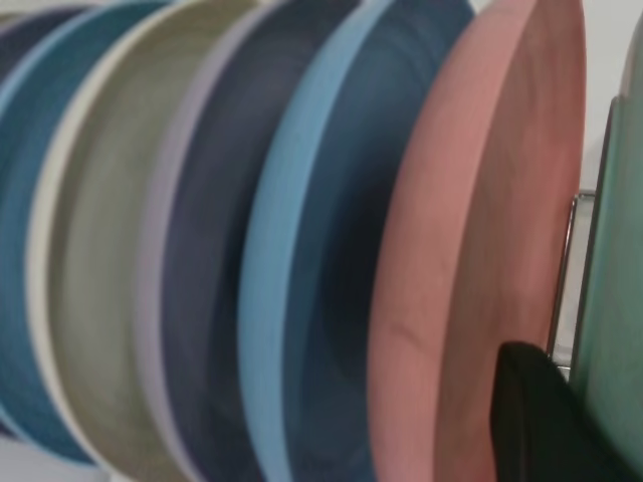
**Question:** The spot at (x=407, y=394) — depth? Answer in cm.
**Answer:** 14.0 centimeters

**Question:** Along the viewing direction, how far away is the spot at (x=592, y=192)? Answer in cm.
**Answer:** 30.7 centimeters

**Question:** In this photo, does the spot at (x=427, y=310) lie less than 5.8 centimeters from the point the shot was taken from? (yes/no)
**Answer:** no

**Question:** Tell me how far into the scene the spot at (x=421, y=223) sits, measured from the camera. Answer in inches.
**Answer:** 5.4 inches

